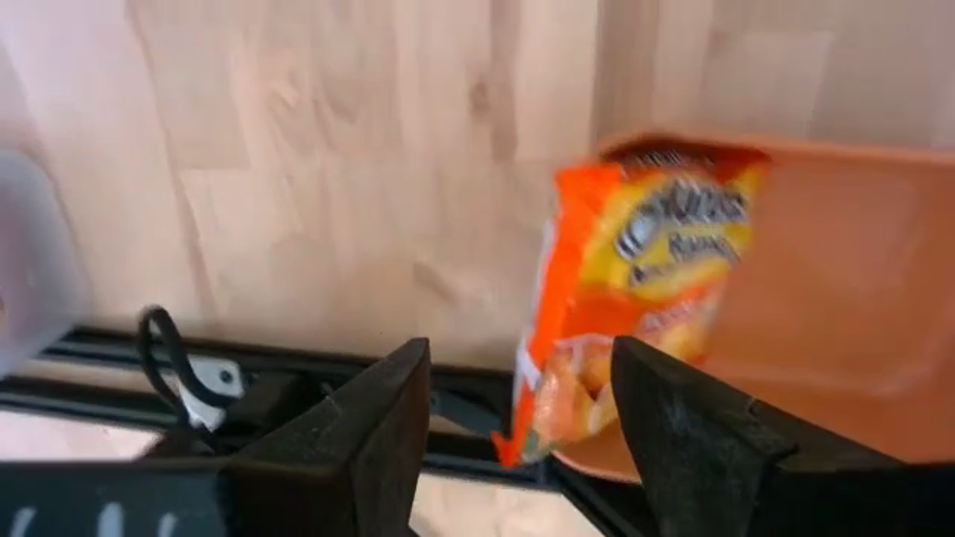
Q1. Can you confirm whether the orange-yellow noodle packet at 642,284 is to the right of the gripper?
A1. yes

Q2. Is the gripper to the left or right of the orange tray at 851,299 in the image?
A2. left

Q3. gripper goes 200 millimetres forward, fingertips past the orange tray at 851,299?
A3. yes

